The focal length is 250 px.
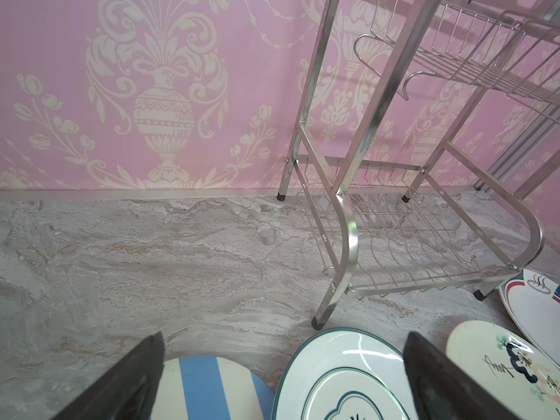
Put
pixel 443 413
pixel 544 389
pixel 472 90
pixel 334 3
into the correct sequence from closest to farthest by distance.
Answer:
pixel 443 413
pixel 334 3
pixel 544 389
pixel 472 90

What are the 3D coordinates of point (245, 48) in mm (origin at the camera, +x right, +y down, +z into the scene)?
(-47, -208, 336)

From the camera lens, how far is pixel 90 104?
33.1 centimetres

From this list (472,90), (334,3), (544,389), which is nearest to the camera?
(334,3)

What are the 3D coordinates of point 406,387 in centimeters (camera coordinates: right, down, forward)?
(14.5, 19.0, 28.6)

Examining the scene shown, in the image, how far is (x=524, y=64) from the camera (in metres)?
0.49

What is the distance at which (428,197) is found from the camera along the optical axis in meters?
0.62

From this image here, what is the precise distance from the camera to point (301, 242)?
416mm

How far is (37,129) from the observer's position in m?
0.33

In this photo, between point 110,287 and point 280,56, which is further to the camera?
point 280,56

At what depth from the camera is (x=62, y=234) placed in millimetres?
327

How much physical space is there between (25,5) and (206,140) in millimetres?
229

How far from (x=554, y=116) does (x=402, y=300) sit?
25.37 inches

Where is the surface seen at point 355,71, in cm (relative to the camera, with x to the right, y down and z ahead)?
(12.5, -21.4, 40.1)

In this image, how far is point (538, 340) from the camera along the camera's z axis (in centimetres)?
39.4

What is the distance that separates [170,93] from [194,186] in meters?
0.16

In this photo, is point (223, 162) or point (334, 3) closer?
point (334, 3)

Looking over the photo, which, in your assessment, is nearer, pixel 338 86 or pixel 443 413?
pixel 443 413

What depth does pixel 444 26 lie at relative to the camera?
392 millimetres

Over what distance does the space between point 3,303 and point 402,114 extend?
0.64m

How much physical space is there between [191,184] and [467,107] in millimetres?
546

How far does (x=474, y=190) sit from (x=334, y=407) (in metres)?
0.72

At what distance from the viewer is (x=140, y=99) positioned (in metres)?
0.34
